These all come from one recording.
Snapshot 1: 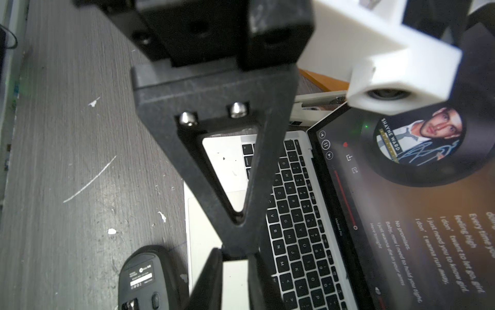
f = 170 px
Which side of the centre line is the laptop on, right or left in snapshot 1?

Right

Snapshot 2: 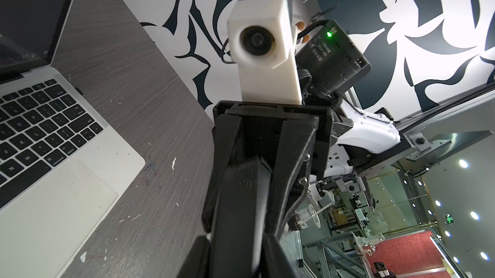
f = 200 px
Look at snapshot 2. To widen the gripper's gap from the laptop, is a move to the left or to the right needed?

Right

